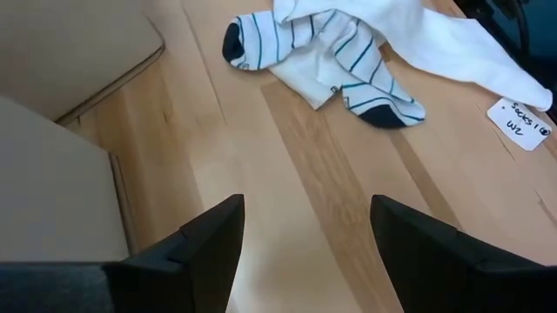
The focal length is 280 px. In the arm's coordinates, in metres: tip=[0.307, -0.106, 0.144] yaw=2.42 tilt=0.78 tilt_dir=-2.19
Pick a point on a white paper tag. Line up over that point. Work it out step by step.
White paper tag: pixel (520, 123)
Where the gripper would land: (310, 248)
Error right in the image ≈ 0.192 m
Error up in the image ≈ 0.105 m
Image right, in the arm's axes = (cos(yaw), sin(yaw)) = (cos(2.42), sin(2.42)) = (-0.751, 0.661)
Image up, in the arm's axes = (-sin(yaw), cos(yaw)) = (-0.661, -0.751)
Move = error right × image right + error up × image up = 0.192 × (-0.751, 0.661) + 0.105 × (-0.661, -0.751) = (-0.214, 0.048) m
Target = tip + move = (0.307, -0.106) + (-0.214, 0.048) = (0.093, -0.058) m
Length of the move = √((-0.214)² + 0.048²) = 0.219 m
Lined up before the move (within 0.02 m)? 0.219 ≥ 0.02, so no
